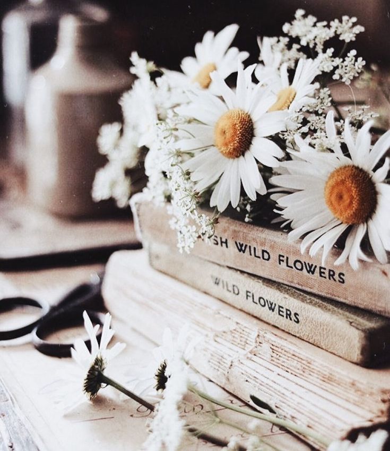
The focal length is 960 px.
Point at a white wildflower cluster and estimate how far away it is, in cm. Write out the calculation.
Location: (132, 133)
Edge pixels: (106, 198), (156, 67)
Span in pixels = √((156 - 106)² + (198 - 67)²) = 140 px
Actual span ≈ 7.9 cm
Distance from the camera = focal length × actual span / span in pixels = 960 × 7.9 / 140 = 54.2 cm
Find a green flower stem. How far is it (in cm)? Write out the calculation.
Location: (263, 416)
Edge pixels: (188, 389), (329, 442)
Span in pixels = √((329 - 188)² + (442 - 389)²) = 151 px
Actual span ≈ 6.1 cm
Distance from the camera = focal length × actual span / span in pixels = 960 × 6.1 / 151 = 38.8 cm
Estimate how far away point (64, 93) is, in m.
0.599
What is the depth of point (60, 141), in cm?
60.8
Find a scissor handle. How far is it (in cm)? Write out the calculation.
Location: (60, 325)
Edge pixels: (33, 345), (102, 313)
Span in pixels = √((102 - 33)² + (345 - 313)²) = 76 px
Actual span ≈ 3.9 cm
Distance from the camera = focal length × actual span / span in pixels = 960 × 3.9 / 76 = 49.3 cm
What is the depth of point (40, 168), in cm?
62.4
